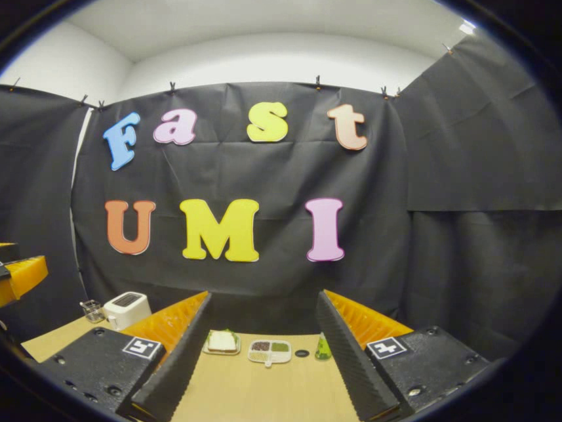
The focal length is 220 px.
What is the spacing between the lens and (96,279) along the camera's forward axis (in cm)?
78.0

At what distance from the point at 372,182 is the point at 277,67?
94.1 cm

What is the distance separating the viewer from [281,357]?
23.20 inches

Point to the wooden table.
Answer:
[248, 392]

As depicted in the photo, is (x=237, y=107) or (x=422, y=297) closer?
(x=422, y=297)

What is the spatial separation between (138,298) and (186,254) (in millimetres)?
330

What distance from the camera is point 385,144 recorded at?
3.085 ft

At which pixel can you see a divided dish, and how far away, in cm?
(269, 351), 62.7 cm

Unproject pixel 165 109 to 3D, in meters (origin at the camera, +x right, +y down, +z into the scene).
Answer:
(-0.625, -0.649, 0.914)

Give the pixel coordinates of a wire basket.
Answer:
[92,310]

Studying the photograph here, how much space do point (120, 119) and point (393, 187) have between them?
159.5 cm

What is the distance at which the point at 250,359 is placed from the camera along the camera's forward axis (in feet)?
1.86

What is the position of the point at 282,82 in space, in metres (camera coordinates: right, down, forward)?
(0.025, -0.803, 0.962)

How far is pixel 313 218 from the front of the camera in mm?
928

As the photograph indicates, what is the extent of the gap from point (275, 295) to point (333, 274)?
0.29m

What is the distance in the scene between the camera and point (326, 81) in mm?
995

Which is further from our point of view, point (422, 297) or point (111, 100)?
point (111, 100)

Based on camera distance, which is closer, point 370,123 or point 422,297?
point 422,297

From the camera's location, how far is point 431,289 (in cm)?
68.2

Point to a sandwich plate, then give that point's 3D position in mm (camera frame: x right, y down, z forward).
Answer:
(221, 342), at (-215, 568, 633)

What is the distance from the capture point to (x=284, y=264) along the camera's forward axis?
2.979 ft
